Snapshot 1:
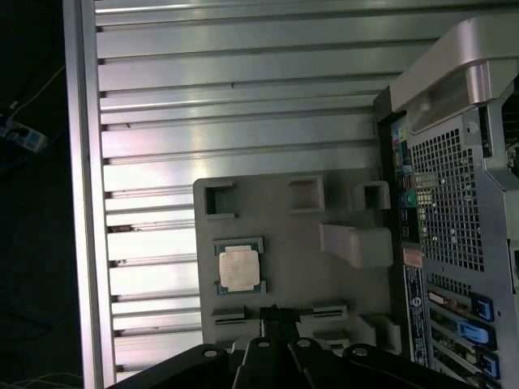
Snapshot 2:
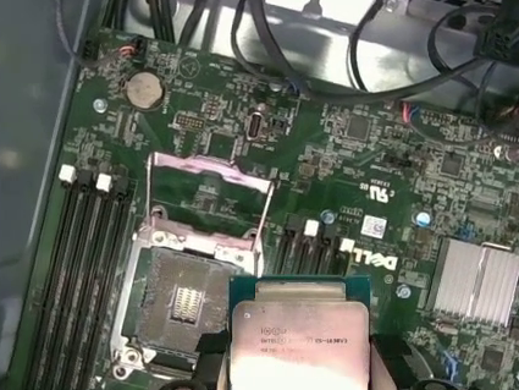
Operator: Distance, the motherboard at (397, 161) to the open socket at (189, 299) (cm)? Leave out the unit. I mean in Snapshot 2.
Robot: 14.3
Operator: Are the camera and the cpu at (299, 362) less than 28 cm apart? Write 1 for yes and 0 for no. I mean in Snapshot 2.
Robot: 1
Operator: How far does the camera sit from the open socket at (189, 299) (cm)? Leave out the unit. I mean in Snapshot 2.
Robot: 28.4
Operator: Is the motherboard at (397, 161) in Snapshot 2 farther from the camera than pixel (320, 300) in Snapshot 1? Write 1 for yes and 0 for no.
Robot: 0
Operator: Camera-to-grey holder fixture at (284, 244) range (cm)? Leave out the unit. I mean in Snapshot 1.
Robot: 36.5
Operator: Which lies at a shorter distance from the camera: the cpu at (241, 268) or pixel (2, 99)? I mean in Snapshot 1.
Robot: cpu at (241, 268)
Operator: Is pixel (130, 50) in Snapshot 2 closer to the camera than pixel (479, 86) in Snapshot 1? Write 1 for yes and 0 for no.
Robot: 0
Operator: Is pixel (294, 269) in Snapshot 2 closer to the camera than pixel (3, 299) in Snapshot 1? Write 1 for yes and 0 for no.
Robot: 1
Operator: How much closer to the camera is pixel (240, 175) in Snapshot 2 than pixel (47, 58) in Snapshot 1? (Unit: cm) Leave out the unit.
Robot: 89.2
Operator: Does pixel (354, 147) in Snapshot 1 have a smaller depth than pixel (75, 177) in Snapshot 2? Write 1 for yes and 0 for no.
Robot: 0
